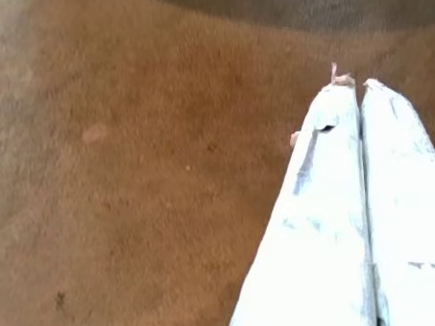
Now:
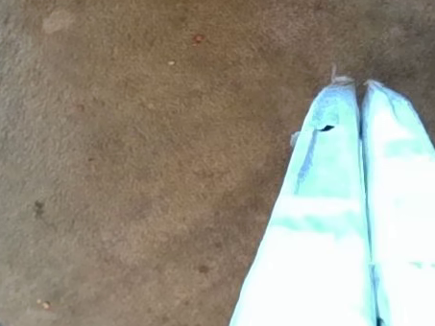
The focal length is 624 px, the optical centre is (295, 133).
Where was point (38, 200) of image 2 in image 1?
[61, 292]
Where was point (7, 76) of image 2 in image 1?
[47, 178]
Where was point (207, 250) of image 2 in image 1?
out of view
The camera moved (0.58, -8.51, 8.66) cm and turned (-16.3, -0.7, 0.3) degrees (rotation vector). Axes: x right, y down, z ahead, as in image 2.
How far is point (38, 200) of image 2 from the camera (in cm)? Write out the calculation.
Same point in image 1: (61, 292)
Lens distortion: small
With the camera's turn undone = (61, 292) rotated by (16.3, 0.7, -0.3) degrees = (77, 112)
Disparity in y = 112 - 200 = -88 px
Pixels from centre = 112 - 133 = -21 px
Depth = (focal length * move down - pixels from centre * move ahead) / disparity = (624 * (-8.51) - (-21) * 8.66) / (-88) = (-5310.24 - (-181.86)) / (-88) = -5128.38 / (-88) = 58.3 cm
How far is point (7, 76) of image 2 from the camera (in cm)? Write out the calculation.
Same point in image 1: (47, 178)
Lens distortion: small
With the camera's turn undone = (47, 178) rotated by (16.3, 0.7, -0.3) degrees = (51, 0)
Disparity in y = 0 - 76 = -76 px
Pixels from centre = 0 - 133 = -133 px
Depth = (focal length * move down - pixels from centre * move ahead) / disparity = (624 * (-8.51) - (-133) * 8.66) / (-76) = (-5310.24 - (-1151.78)) / (-76) = -4158.46 / (-76) = 54.7 cm
